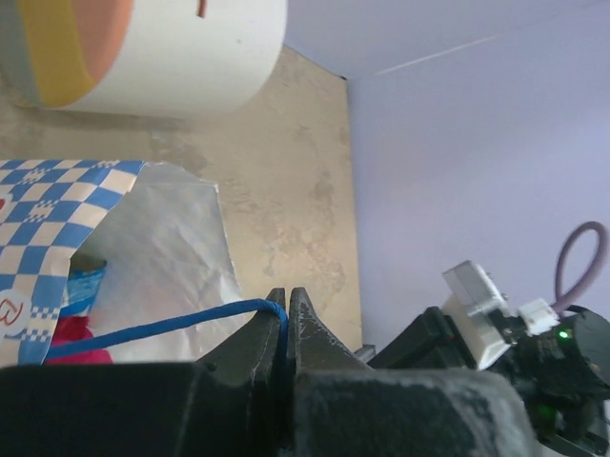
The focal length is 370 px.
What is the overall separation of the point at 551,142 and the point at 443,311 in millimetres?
661

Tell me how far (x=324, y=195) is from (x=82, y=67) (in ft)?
2.058

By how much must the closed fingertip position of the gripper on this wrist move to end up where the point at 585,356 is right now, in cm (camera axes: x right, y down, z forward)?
(20.8, 6.6, 11.8)

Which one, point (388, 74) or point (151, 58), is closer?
point (151, 58)

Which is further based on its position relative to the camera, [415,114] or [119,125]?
[415,114]

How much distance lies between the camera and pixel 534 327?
0.803ft

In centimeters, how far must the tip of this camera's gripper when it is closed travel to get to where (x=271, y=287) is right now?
56.1

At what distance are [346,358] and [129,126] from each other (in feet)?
1.642

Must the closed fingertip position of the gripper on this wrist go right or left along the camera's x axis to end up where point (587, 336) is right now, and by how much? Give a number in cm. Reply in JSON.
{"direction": "right", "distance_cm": 21.7}

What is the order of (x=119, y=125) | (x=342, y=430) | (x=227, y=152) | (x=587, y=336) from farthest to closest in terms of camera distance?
(x=227, y=152) → (x=119, y=125) → (x=587, y=336) → (x=342, y=430)

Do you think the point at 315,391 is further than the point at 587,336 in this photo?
No

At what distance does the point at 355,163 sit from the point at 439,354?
803mm

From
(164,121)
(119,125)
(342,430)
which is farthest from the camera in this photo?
(164,121)

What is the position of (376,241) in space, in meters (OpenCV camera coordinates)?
(0.179, 0.026, 1.006)

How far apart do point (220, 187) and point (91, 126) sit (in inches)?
8.31

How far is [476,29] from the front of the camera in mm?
802

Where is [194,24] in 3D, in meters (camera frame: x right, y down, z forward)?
(-0.090, -0.163, 0.287)

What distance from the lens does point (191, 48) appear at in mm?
298

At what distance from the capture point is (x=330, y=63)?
0.901m

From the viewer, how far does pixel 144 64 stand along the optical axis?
0.926 ft

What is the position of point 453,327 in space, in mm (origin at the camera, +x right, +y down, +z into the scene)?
(117, 78, 301)

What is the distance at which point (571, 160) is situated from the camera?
29.74 inches

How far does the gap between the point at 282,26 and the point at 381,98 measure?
68.1 centimetres

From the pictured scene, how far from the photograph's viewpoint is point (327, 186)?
2.899 feet

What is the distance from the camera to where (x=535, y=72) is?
0.790 metres

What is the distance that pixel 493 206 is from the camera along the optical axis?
842 mm

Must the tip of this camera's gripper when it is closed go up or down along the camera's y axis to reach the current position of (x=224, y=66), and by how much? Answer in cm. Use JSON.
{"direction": "up", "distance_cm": 17.6}
